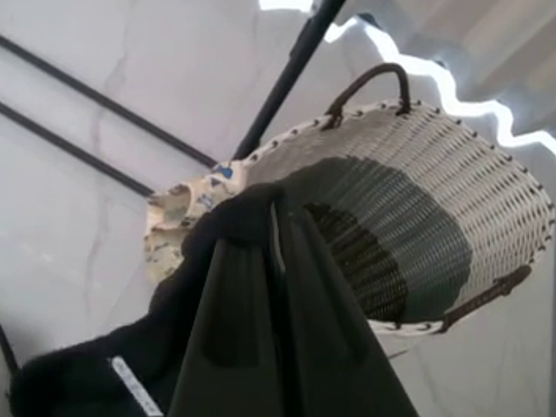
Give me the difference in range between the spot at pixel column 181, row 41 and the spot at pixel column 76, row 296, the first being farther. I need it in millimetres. 340
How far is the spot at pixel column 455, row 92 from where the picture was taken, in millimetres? 1448
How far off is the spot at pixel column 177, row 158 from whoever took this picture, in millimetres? 1096
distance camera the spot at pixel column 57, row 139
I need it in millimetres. 1006
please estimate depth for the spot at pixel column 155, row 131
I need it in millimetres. 1098
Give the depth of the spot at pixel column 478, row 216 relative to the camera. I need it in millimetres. 894
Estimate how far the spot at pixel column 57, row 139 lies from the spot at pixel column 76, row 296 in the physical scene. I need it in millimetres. 336
